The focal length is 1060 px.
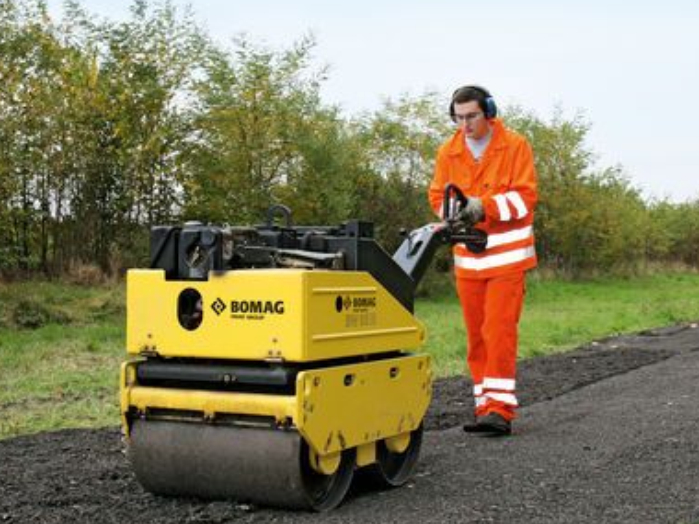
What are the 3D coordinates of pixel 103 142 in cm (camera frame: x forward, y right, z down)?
(1779, -400, -195)

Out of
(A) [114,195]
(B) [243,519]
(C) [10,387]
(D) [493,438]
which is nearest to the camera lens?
(B) [243,519]

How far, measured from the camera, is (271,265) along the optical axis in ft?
16.9

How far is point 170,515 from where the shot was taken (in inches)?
187

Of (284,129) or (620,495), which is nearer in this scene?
(620,495)

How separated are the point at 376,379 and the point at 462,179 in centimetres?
231

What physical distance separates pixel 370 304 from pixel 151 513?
1.41 m

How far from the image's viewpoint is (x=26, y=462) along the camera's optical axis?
19.8ft

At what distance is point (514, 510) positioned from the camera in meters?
4.83

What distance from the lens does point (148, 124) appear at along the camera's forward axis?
18.0 metres

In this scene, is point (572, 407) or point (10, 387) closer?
point (572, 407)

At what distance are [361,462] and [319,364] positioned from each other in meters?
0.62

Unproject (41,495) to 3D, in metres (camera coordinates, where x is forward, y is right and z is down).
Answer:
(5.21, -1.48, 1.13)

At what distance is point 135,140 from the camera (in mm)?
17867

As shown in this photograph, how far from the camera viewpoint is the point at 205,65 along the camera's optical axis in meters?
18.4

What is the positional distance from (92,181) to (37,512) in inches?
539

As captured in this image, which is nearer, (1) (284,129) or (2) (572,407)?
(2) (572,407)

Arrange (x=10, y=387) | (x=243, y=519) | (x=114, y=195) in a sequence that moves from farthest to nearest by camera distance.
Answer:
(x=114, y=195) > (x=10, y=387) > (x=243, y=519)

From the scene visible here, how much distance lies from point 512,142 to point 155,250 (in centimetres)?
277

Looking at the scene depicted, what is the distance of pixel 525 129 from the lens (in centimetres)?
3121

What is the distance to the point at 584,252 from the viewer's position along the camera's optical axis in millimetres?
31093

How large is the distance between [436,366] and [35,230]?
947cm

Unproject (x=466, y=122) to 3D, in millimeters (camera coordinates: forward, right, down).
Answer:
(6926, 766, -915)
